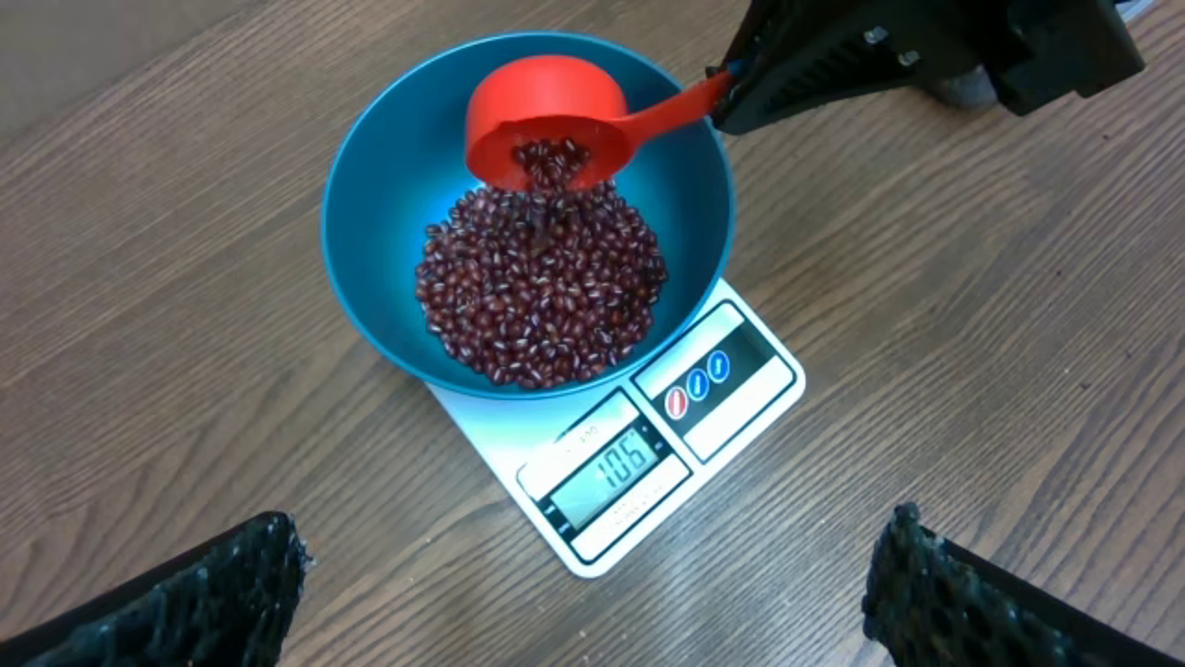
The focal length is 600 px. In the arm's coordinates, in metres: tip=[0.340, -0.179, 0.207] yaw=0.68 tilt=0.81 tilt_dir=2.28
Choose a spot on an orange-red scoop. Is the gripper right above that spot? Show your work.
Orange-red scoop: at (548, 95)
Going straight down, the gripper lands at: (604, 554)
Error right in the image ≈ -0.018 m
Error up in the image ≈ 0.145 m
Image right, in the arm's axes = (cos(yaw), sin(yaw)) = (cos(0.68), sin(0.68)) = (0.778, 0.629)
Image up, in the arm's axes = (-sin(yaw), cos(yaw)) = (-0.629, 0.778)
Move = error right × image right + error up × image up = -0.018 × (0.778, 0.629) + 0.145 × (-0.629, 0.778) = (-0.105, 0.101) m
Target = tip + move = (0.340, -0.179) + (-0.105, 0.101) = (0.235, -0.078) m
Length of the move = √((-0.105)² + 0.101²) = 0.146 m
Lined up (within 0.02 m)? 0.146 ≥ 0.02, so no
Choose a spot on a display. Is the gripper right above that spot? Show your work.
Display: at (615, 469)
Going straight down, the gripper lands at: (604, 554)
Error right in the image ≈ 0.006 m
Error up in the image ≈ 0.039 m
Image right, in the arm's axes = (cos(yaw), sin(yaw)) = (cos(0.68), sin(0.68)) = (0.778, 0.629)
Image up, in the arm's axes = (-sin(yaw), cos(yaw)) = (-0.629, 0.778)
Move = error right × image right + error up × image up = 0.006 × (0.778, 0.629) + 0.039 × (-0.629, 0.778) = (-0.020, 0.034) m
Target = tip + move = (0.340, -0.179) + (-0.020, 0.034) = (0.320, -0.145) m
Length of the move = √((-0.020)² + 0.034²) = 0.039 m
Lined up (within 0.02 m)? 0.039 ≥ 0.02, so no
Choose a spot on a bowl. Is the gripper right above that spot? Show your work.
Bowl: at (400, 176)
Going straight down, the gripper lands at: (604, 554)
Error right in the image ≈ -0.096 m
Error up in the image ≈ 0.166 m
Image right, in the arm's axes = (cos(yaw), sin(yaw)) = (cos(0.68), sin(0.68)) = (0.778, 0.629)
Image up, in the arm's axes = (-sin(yaw), cos(yaw)) = (-0.629, 0.778)
Move = error right × image right + error up × image up = -0.096 × (0.778, 0.629) + 0.166 × (-0.629, 0.778) = (-0.179, 0.069) m
Target = tip + move = (0.340, -0.179) + (-0.179, 0.069) = (0.161, -0.110) m
Length of the move = √((-0.179)² + 0.069²) = 0.192 m
Lined up (within 0.02 m)? 0.192 ≥ 0.02, so no
